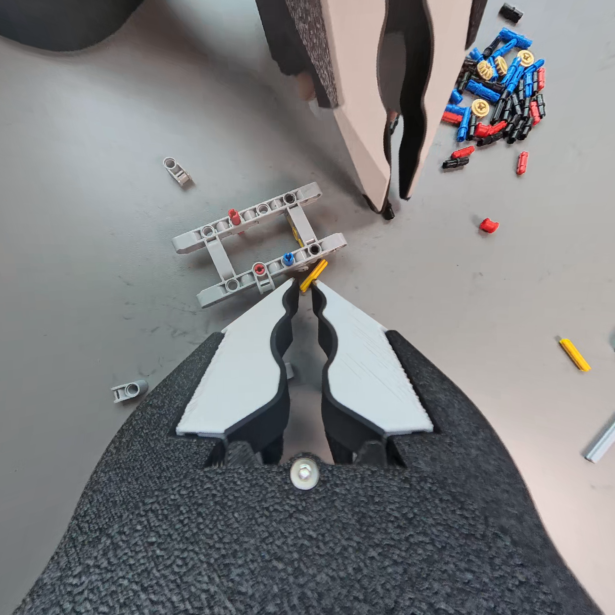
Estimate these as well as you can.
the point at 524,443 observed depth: 16 centimetres.
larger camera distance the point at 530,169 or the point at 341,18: The point at 530,169.
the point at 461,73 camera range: 18 centimetres.
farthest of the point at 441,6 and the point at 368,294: The point at 368,294.
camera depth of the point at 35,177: 15 centimetres.
